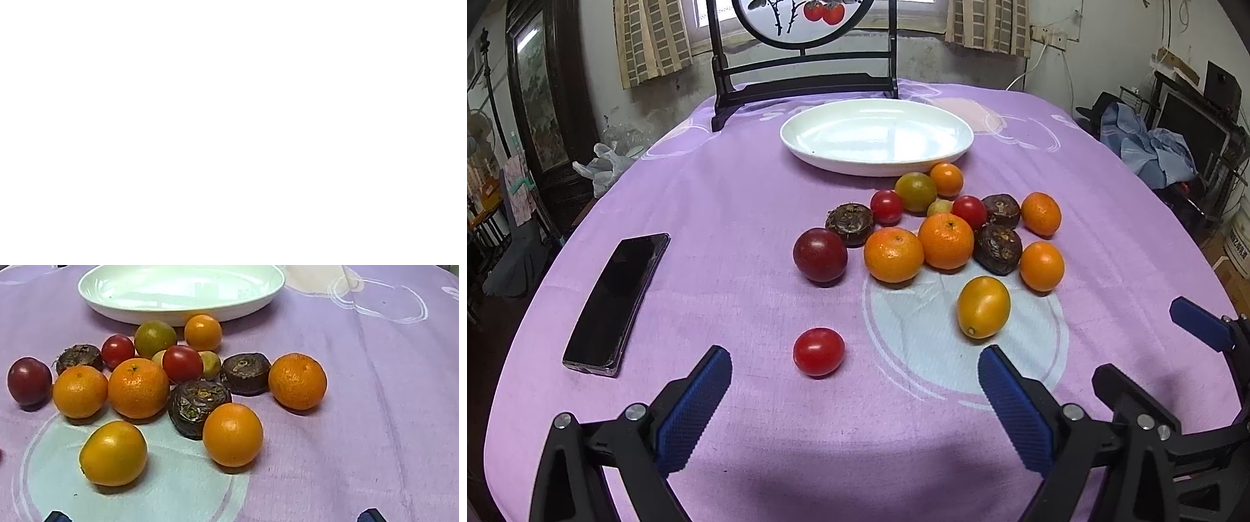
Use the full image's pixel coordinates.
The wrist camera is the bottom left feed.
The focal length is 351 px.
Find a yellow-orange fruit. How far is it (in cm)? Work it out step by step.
Position in the image: (112, 453)
Endpoints: (92, 433), (137, 478)
Span in the image = √((137 − 92)² + (478 − 433)²) = 64 px
True span ≈ 3.7 cm
Distance = focal length × true span ÷ span in the image = 351 × 3.7 ÷ 64 = 20.3 cm
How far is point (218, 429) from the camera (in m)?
0.205
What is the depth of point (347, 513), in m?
0.188
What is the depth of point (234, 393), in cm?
27.4
